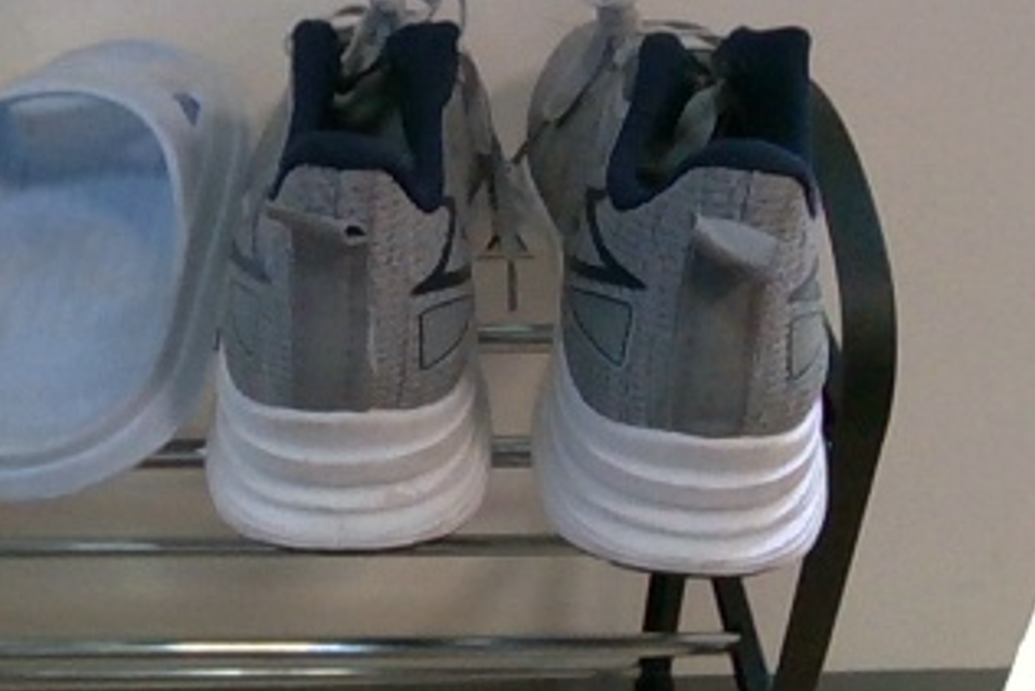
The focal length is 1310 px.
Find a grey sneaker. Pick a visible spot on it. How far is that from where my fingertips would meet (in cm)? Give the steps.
Where the fingertips would meet: pixel (515, 567), depth ≈ 10.0 cm
Grey sneaker: pixel (669, 158), depth ≈ 32.0 cm
Ahead = object depth - fingertip depth = 32.0 - 10.0 = 22.0 cm
Right of the fingertips ≈ 5.5 cm
Down from the fingertips ≈ -5.1 cm
Total distance = √(ahead² + right² + down²) = √(22.0² + 5.5² + (-5.1)²) = 23.2 cm
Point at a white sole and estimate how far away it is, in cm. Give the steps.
Position in the image: (663, 502)
Opposite edges: (536, 442), (823, 509)
Span in the image = √((823 - 536)² + (509 - 442)²) = 295 px
Real span ≈ 7.9 cm
Depth = focal length × real span / span in the image = 1310 × 7.9 / 295 = 35.1 cm
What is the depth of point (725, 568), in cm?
33.8
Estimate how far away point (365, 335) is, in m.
0.33
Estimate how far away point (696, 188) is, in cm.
30.1
